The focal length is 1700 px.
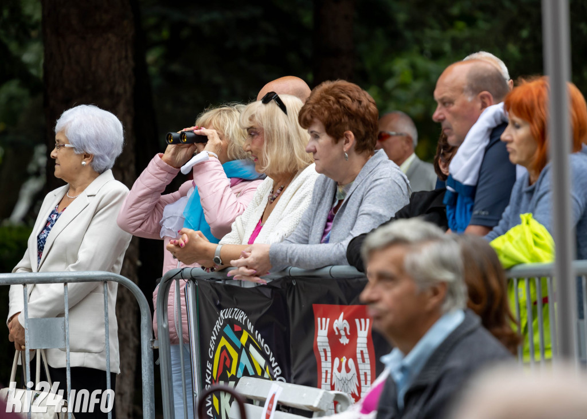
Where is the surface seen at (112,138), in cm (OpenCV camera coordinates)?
(-105, -41, 992)

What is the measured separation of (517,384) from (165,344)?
7287 mm

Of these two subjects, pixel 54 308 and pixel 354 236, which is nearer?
pixel 354 236

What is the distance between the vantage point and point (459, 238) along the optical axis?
5.28 metres

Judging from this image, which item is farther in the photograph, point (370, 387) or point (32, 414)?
point (32, 414)

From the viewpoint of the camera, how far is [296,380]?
768 centimetres

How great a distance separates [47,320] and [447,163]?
101 inches

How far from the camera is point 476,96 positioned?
7246 millimetres

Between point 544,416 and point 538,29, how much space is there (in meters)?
19.7

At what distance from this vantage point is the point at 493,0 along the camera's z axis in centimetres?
2288

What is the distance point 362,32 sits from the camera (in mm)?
21393

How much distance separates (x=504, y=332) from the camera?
5091 millimetres

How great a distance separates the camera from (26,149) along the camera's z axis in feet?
72.9

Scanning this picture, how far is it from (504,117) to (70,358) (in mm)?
3335

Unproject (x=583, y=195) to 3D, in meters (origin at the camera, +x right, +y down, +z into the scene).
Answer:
(1.01, -0.05, 5.91)

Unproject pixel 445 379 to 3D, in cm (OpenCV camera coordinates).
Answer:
(39, 44, 444)

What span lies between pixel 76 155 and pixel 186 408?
1.68 metres

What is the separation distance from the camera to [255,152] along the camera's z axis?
880 cm

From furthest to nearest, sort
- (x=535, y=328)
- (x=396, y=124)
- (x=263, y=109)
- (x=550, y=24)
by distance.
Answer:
(x=396, y=124) → (x=263, y=109) → (x=535, y=328) → (x=550, y=24)

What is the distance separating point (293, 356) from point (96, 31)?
659cm

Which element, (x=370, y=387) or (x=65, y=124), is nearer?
(x=370, y=387)

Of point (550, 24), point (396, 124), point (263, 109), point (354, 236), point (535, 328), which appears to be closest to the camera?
point (550, 24)

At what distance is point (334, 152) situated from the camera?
26.1 ft
